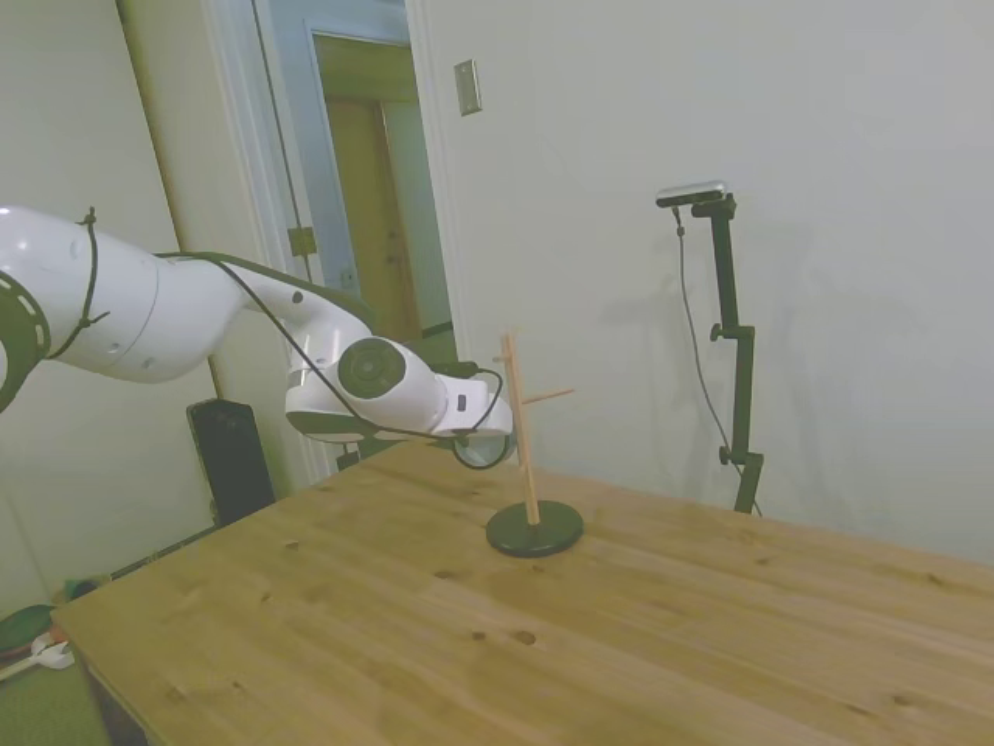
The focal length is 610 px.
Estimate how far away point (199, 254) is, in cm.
58.0
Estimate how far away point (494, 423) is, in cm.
77.9
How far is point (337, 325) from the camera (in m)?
0.71
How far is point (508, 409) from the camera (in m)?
0.82
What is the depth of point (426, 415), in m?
0.71
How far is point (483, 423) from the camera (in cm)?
75.3
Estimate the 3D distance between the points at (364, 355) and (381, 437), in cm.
24.7
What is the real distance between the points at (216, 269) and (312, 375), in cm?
15.8
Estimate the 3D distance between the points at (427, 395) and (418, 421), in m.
0.04
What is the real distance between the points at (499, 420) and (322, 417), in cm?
22.7
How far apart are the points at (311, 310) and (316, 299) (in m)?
0.01
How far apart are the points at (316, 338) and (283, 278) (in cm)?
8.1
